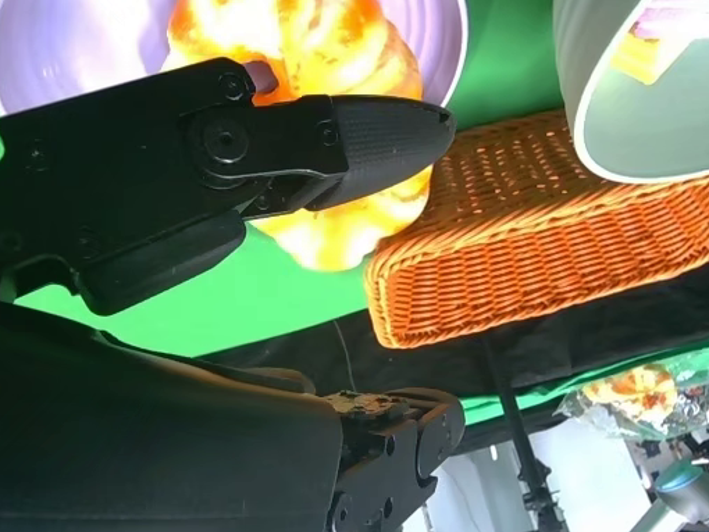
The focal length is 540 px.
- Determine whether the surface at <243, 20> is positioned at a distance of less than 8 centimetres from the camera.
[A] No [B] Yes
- [A]
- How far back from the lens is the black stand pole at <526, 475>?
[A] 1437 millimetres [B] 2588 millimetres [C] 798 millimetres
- [C]
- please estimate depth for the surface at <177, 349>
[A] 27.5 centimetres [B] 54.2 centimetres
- [B]
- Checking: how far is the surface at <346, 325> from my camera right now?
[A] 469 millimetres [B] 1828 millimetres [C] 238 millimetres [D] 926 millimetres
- [D]
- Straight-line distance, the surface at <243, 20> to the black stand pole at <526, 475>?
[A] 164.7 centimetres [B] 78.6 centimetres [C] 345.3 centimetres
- [B]
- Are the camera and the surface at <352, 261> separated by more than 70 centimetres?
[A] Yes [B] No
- [B]
